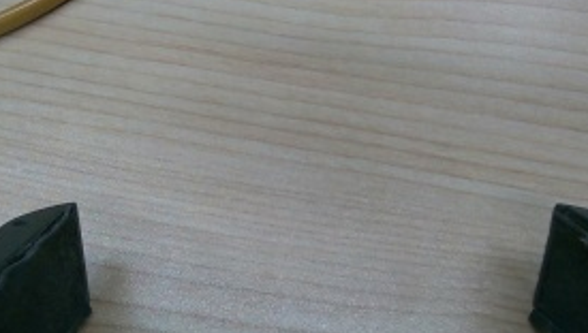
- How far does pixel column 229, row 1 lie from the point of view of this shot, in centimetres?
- About 14.2 centimetres from the camera.
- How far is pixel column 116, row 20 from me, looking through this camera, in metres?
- It's roughly 0.136 metres from the lens.
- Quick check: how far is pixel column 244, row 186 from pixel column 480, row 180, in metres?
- About 0.056 metres apart.
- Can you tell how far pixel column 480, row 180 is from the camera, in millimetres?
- Depth: 113 millimetres.
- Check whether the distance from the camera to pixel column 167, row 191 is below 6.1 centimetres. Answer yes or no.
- no
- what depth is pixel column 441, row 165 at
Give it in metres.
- That's 0.114 metres.
